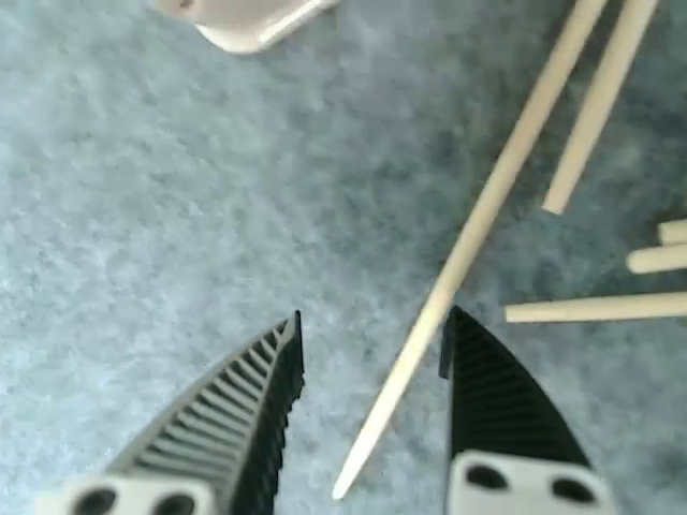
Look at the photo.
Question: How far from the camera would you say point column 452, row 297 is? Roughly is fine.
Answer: 16cm.

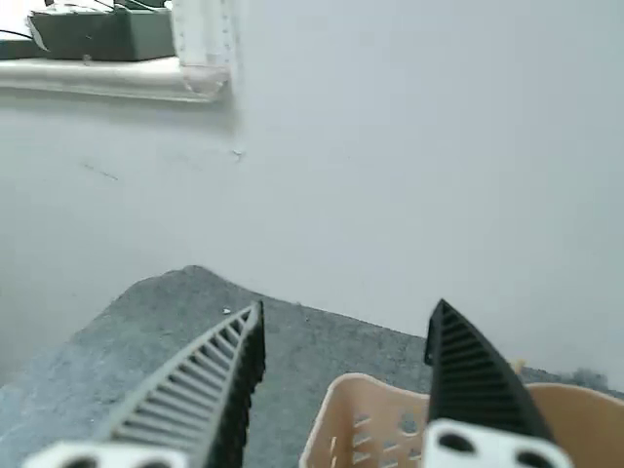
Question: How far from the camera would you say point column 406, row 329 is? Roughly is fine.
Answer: 52cm.

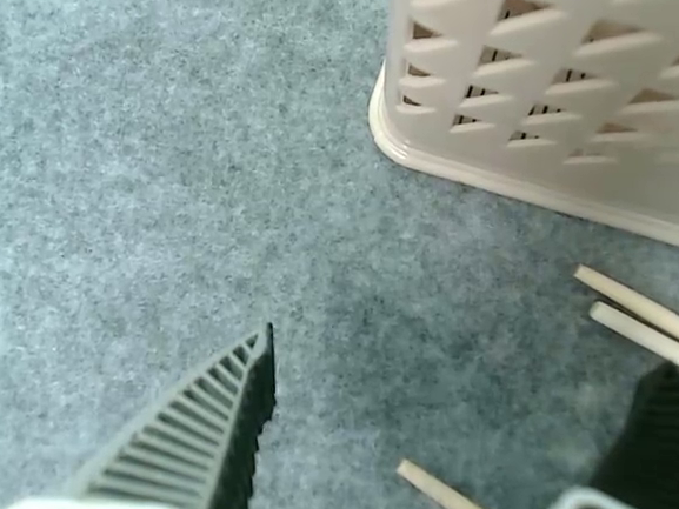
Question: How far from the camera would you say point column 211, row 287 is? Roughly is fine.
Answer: 16cm.

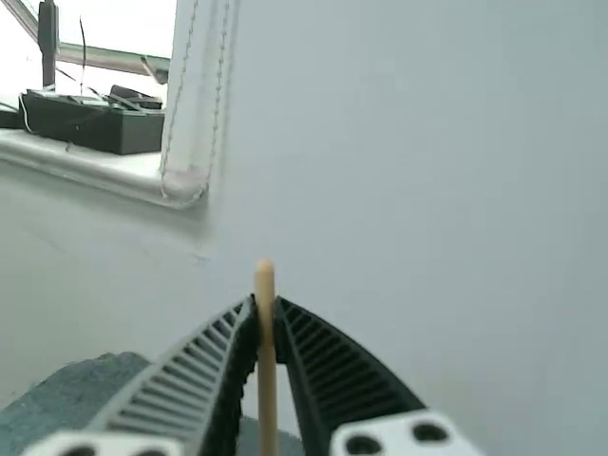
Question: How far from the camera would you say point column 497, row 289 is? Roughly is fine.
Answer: 38cm.

